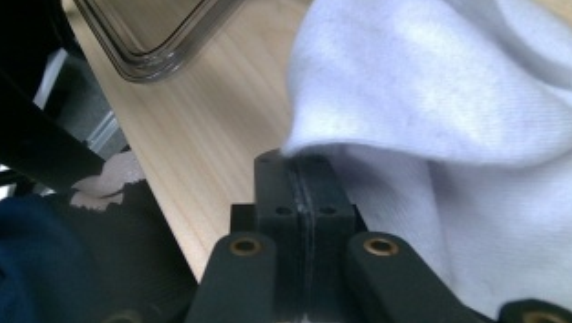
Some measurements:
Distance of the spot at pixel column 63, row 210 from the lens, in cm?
25.4 centimeters

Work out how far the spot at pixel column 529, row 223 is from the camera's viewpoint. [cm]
8.6 centimeters

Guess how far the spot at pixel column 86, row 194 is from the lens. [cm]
28.1 centimeters

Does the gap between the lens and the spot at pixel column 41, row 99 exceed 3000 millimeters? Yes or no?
no

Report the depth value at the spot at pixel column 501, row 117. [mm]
87 millimeters

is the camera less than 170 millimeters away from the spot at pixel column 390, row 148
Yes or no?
yes

